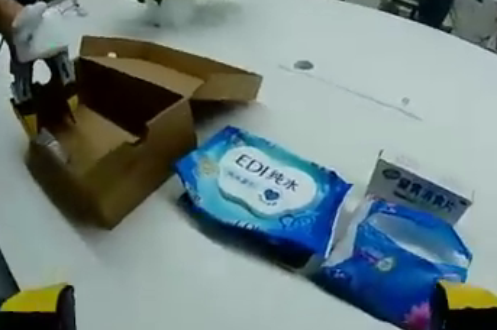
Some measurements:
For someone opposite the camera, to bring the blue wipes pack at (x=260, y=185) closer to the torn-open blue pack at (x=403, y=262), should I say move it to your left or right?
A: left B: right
A
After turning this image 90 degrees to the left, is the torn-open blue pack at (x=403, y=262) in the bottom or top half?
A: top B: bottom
A
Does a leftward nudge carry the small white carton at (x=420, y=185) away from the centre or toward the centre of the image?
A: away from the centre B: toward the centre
B
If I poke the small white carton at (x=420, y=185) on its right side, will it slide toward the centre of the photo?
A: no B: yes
B
